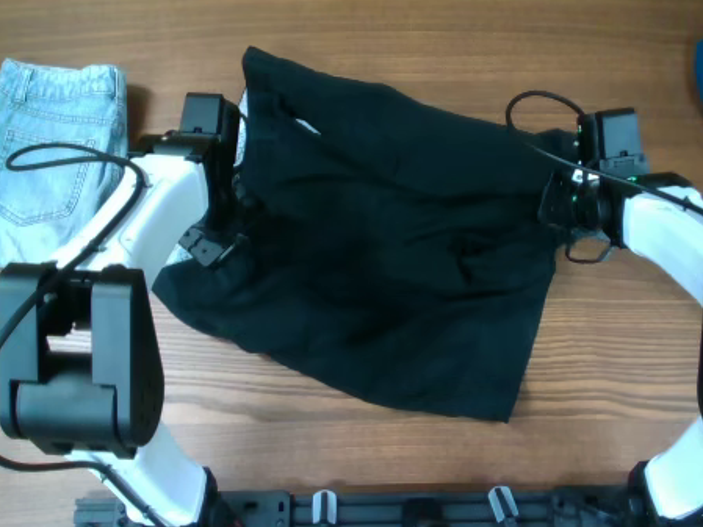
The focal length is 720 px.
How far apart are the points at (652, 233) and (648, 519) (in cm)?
28.6
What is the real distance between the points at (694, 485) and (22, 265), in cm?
54.8
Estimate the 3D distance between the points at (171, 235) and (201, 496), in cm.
26.5
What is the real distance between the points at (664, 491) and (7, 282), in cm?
57.2
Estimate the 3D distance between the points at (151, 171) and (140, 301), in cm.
17.2
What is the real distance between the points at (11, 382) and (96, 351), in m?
0.061
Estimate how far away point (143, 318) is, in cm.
47.3
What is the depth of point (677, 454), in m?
0.628
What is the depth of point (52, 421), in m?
0.468
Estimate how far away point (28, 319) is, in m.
0.460
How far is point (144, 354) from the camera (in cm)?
47.9
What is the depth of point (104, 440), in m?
0.476
